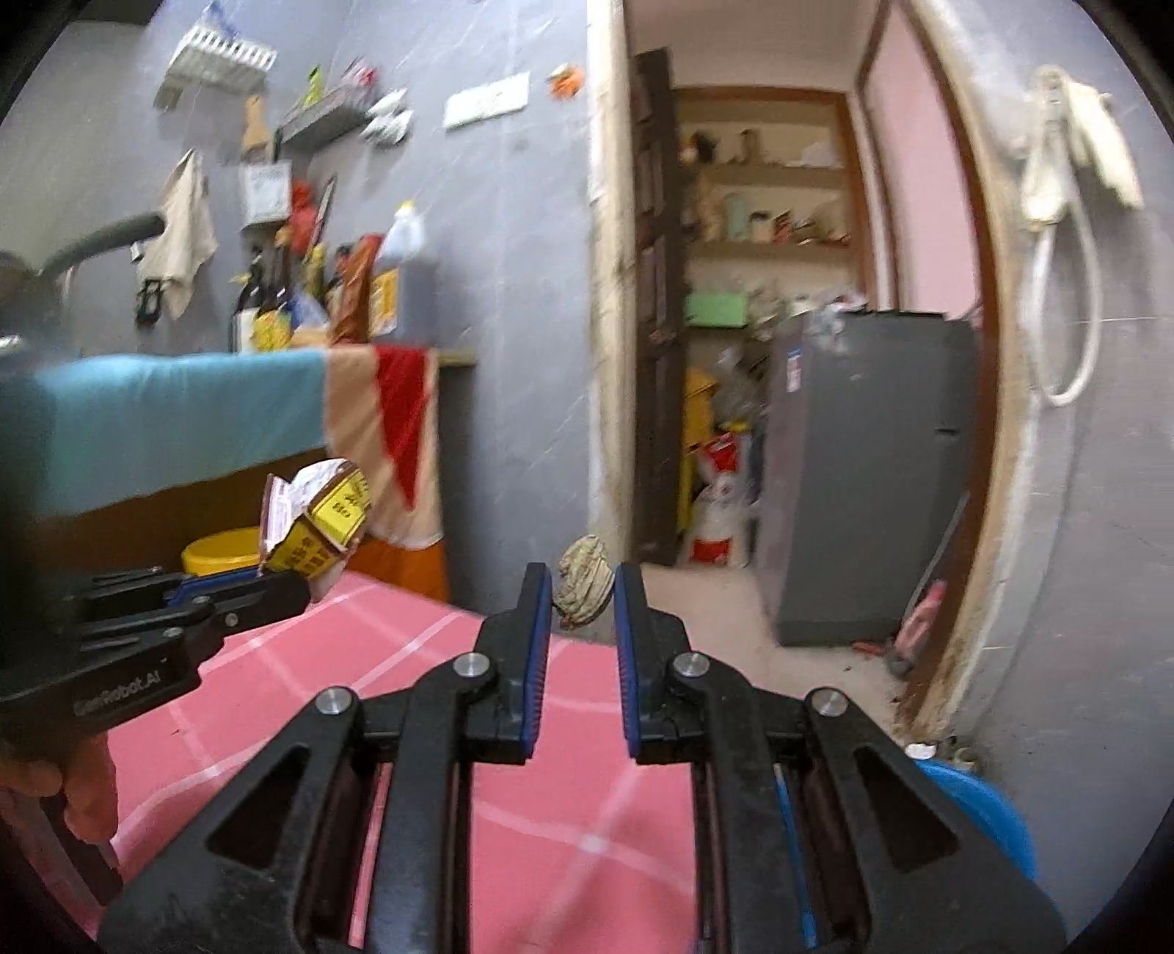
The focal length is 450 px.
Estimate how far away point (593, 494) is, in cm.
72.6
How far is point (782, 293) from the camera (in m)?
1.681
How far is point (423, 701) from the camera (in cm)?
6.7
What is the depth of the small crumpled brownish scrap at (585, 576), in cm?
12.6
